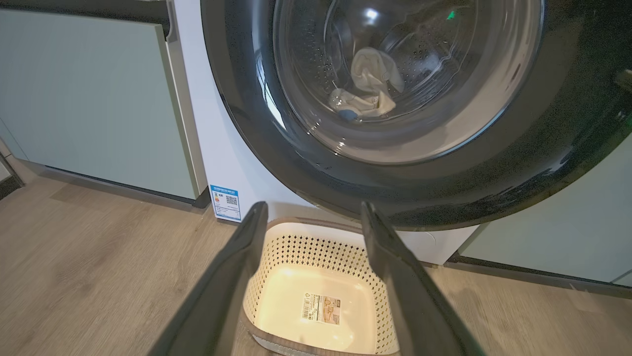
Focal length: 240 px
[request] What is the distance between the camera and the basket @ <276, 247> in centimeters? Number only.
[reply] 52.0
[request] Figure out whether the surface at <299, 22> or the surface at <47, 139> is nearer the camera.
[reply] surface at <299, 22>
[request] What's the range from the camera to the surface at <332, 298> in centimeters? Number only.
[reply] 51.8
[request] Checking: how far is the surface at <185, 227> from my camera right now in centimeters? Number only.
[reply] 63.7
[request] Which one is more in the foreground, the surface at <371, 292> or the surface at <281, 56>?
[reply] surface at <281, 56>
